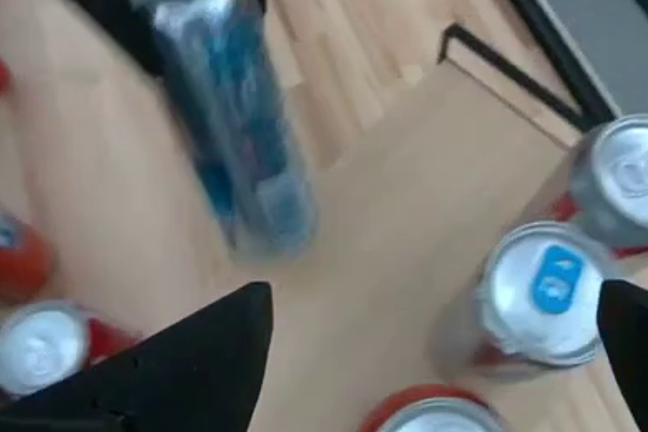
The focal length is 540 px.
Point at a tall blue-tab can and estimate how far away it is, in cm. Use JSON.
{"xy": [198, 5], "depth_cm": 19.8}
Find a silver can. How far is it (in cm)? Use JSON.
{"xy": [640, 201], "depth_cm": 21.9}
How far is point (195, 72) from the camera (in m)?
0.208
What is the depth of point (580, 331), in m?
0.185
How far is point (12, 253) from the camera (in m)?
0.395
